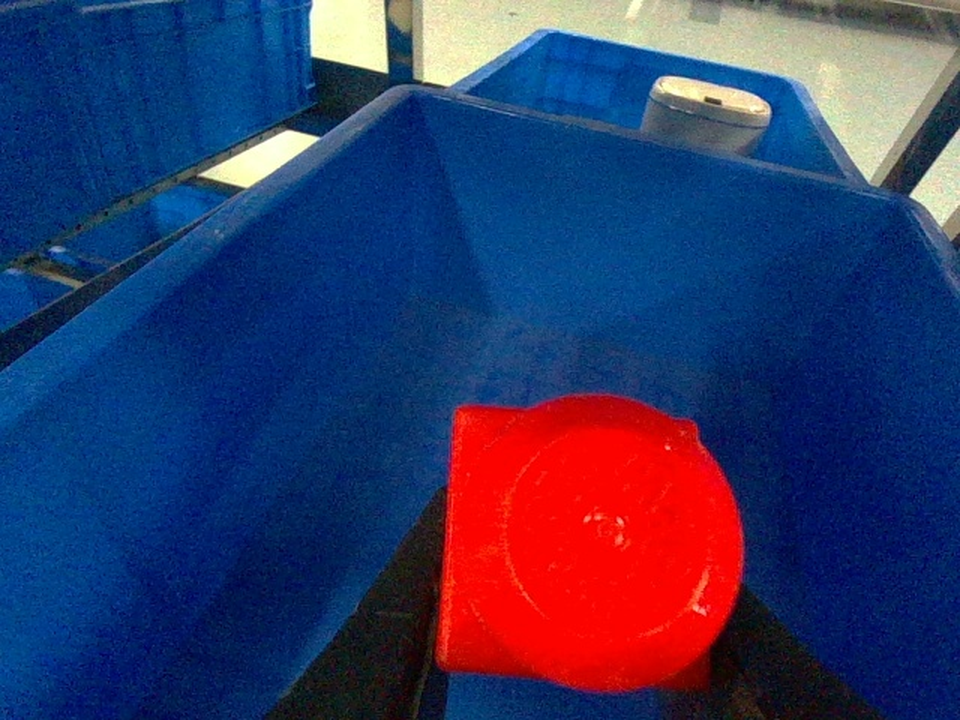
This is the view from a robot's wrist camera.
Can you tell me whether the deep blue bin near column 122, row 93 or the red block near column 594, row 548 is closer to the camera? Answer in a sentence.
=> In this photo, of the deep blue bin near column 122, row 93 and the red block near column 594, row 548, the one closer to the camera is the red block.
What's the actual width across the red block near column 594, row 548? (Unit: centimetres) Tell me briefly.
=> The red block near column 594, row 548 measures 3.1 centimetres across.
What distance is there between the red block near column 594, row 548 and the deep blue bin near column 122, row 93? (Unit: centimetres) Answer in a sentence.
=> Measured point to point, the red block near column 594, row 548 and the deep blue bin near column 122, row 93 are 67.1 centimetres apart.
